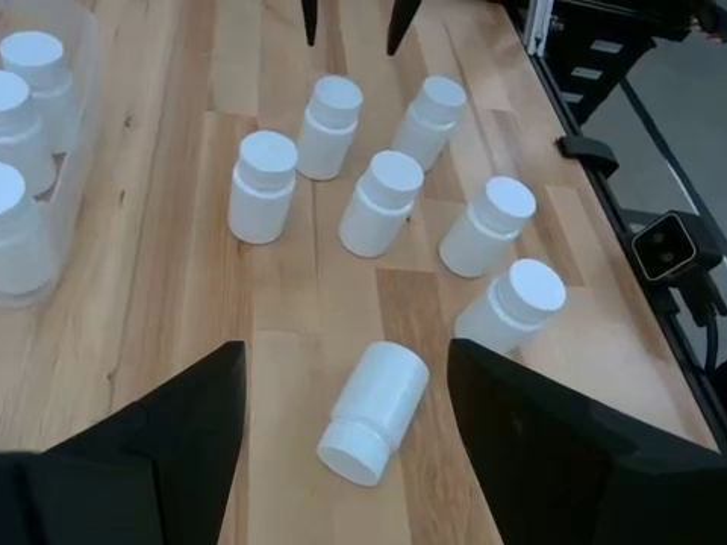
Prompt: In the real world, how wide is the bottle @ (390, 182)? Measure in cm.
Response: 3.8 cm

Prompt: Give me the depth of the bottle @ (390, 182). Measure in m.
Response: 0.305 m

